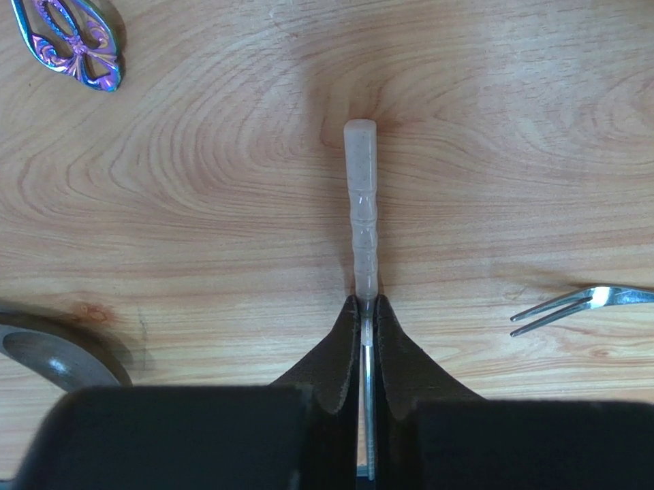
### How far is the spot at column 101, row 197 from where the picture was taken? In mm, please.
137 mm or so.

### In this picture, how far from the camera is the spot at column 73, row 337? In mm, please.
The depth is 166 mm.

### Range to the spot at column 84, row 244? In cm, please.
14.9 cm, roughly.

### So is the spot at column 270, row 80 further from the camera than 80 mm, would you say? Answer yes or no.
Yes

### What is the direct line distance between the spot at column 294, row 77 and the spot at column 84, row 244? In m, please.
Best guess: 0.090 m.

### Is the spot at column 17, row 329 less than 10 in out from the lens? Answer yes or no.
Yes

